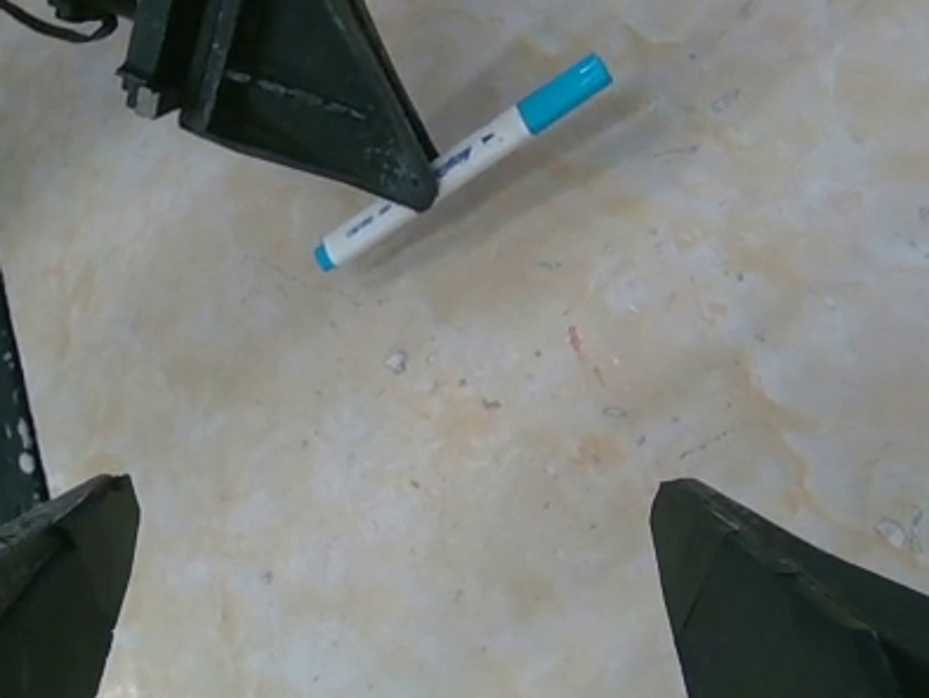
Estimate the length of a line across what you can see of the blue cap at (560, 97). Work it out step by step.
Real size ≈ 3.1 cm
Edges: (523, 122), (608, 66)
Size in pixels = sqrt((608 - 523)^2 + (122 - 66)^2) = 102 px
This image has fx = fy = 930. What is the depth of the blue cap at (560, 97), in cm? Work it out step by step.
Distance from the camera = focal length * real size / size in pixels = 930 * 3.1 / 102 = 28.3 cm
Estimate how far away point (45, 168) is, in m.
0.49
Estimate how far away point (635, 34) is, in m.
0.34
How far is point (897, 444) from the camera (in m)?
0.25
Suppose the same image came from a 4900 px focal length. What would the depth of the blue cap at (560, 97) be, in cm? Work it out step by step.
Distance from the camera = focal length * real size / size in pixels = 4900 * 3.1 / 102 = 148.9 cm
